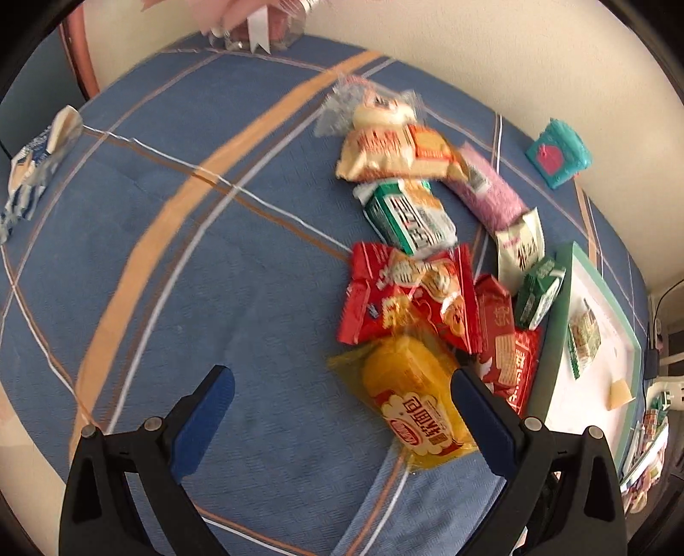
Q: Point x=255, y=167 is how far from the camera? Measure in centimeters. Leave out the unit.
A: 18.8
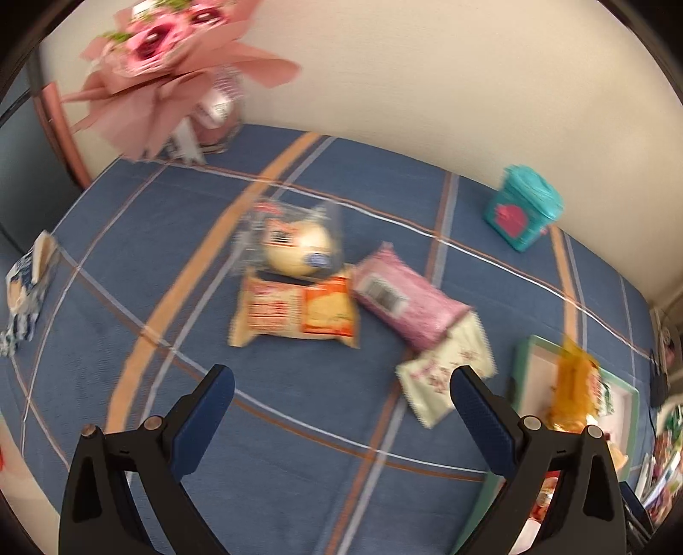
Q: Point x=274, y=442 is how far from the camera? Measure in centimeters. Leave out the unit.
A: 17.6
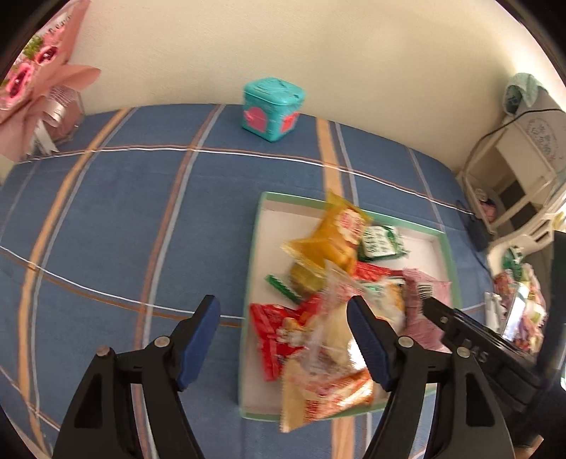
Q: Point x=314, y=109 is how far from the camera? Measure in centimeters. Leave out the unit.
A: 39.9
